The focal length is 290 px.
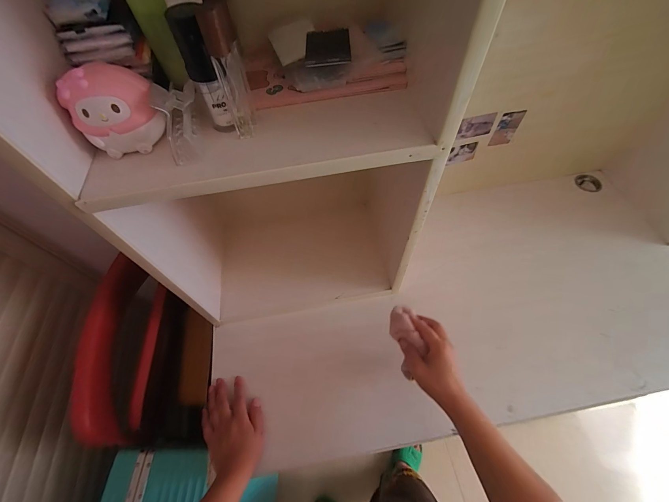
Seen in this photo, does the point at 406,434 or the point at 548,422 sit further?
the point at 548,422

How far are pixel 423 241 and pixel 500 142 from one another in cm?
28.6

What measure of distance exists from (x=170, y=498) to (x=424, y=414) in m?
0.544

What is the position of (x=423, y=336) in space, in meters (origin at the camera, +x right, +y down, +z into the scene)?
(0.143, 0.139, 0.476)

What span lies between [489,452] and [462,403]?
0.199 feet

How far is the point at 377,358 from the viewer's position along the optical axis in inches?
23.74

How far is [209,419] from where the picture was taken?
21.31 inches

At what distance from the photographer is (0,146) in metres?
0.242

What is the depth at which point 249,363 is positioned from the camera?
1.963 feet

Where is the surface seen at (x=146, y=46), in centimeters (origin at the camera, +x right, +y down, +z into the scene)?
(-21.7, -23.4, 33.8)

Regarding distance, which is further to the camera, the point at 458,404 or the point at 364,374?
the point at 364,374

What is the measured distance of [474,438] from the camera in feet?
1.294

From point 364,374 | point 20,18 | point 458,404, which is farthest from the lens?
point 364,374

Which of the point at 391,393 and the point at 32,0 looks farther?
the point at 391,393

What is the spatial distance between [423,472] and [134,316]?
44.06 inches

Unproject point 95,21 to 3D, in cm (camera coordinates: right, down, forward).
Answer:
(-25.0, -23.9, 30.7)

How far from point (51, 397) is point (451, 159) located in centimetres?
107.3

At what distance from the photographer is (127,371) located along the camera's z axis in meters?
0.621

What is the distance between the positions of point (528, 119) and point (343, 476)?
4.570ft

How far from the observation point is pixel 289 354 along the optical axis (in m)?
0.608

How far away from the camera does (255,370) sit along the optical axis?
592mm

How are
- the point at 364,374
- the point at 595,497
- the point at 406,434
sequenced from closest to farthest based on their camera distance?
the point at 406,434 → the point at 364,374 → the point at 595,497

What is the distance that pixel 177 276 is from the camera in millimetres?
604
